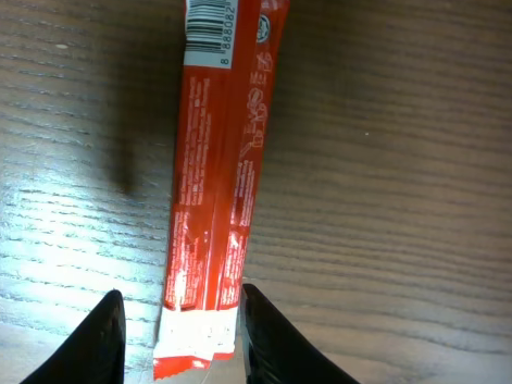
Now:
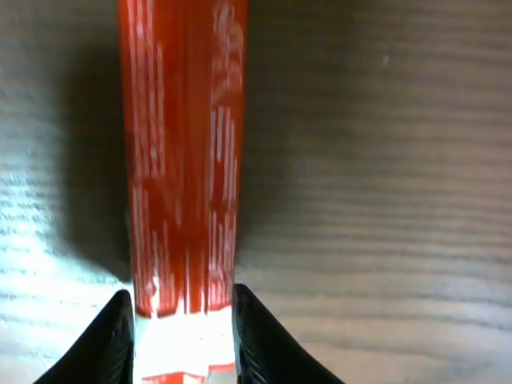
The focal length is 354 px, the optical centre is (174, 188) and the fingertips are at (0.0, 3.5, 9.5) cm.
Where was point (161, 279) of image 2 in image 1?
[187, 280]
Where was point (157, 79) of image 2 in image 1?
[204, 136]
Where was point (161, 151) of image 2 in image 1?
[200, 188]
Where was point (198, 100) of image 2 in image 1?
[231, 152]
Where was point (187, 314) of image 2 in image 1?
[203, 310]
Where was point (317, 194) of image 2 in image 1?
[309, 226]
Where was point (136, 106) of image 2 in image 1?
[187, 154]
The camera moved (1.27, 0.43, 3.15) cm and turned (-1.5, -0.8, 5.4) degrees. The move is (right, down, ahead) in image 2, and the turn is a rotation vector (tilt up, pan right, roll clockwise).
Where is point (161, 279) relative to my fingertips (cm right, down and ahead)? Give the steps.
Match in image 1: (187, 280)
Lens distortion: small
Without the rotation = (187, 280) rotated by (1.5, 0.8, -5.4) degrees = (200, 268)
Parallax in x = 200 − 161 = 39 px
Pixels from centre = 200 − 174 = 26 px
Depth = (focal length × move right − pixels from centre × move ahead) / parallax = (354 × 1.27 − 26 × 3.15) / 39 = (449.58 − 81.9) / 39 = 367.68 / 39 = 9.4 cm
Right of the camera = (x − centre x) × depth / focal length = (161 − 174) × 9.4 / 354 = -0.3 cm
Down from the camera = (y − centre y) × depth / focal length = (279 − 188) × 9.4 / 354 = 2.4 cm
Offset = (right, down, depth) − fingertips = (-0.3, 2.4, 9.4) − (0.0, 3.5, 9.5) = (-0.3, -1.1, -0.1) cm
Between the fingers? yes
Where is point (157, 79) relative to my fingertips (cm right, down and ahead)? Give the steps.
Match in image 1: (204, 136)
Lens distortion: small
Without the rotation = (204, 136) rotated by (1.5, 0.8, -5.4) degrees = (204, 124)
Parallax in x = 204 − 157 = 47 px
Pixels from centre = 204 − 174 = 30 px
Depth = (focal length × move right − pixels from centre × move ahead) / parallax = (354 × 1.27 − 30 × 3.15) / 47 = (449.58 − 94.5) / 47 = 355.08 / 47 = 7.6 cm
Right of the camera = (x − centre x) × depth / focal length = (157 − 174) × 7.6 / 354 = -0.4 cm
Down from the camera = (y − centre y) × depth / focal length = (79 − 188) × 7.6 / 354 = -2.3 cm
Offset = (right, down, depth) − fingertips = (-0.4, -2.3, 7.6) − (0.0, 3.5, 9.5) = (-0.4, -5.8, -1.9) cm
Between the fingers? no
